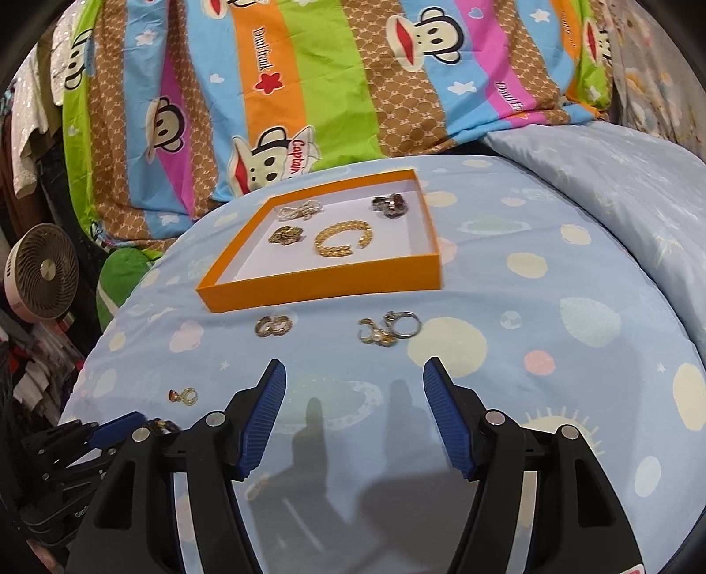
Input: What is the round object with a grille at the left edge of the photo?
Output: An electric fan
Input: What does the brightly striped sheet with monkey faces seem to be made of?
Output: It seems to be made of cloth.
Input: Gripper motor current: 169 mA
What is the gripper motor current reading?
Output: The gripper motor current is 169 mA.
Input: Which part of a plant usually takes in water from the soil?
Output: The roots
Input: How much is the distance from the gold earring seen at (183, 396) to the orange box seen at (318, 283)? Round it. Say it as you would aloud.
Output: fourteen centimetres
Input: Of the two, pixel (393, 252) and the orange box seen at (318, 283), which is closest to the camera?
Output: the orange box seen at (318, 283)
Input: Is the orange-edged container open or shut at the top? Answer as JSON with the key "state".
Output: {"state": "open"}
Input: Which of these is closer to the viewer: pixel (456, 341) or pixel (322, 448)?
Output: pixel (322, 448)
